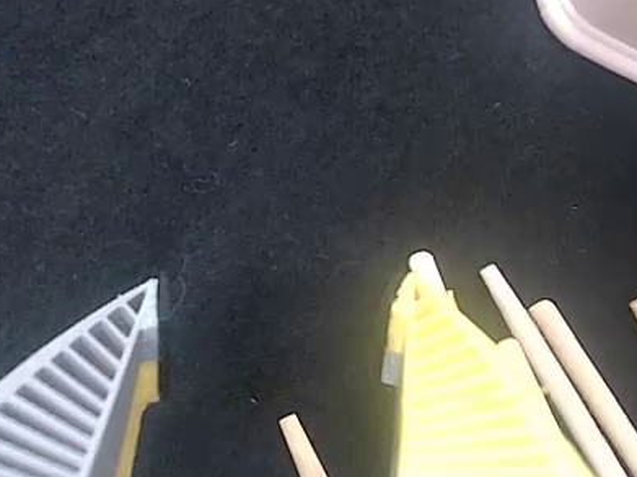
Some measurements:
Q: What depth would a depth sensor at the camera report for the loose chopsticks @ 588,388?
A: 17.3 cm
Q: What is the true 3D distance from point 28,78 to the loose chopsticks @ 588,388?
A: 14.2 cm
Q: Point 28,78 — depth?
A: 16.0 cm
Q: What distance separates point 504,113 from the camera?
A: 18.5 cm
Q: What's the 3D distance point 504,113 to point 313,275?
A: 6.3 cm
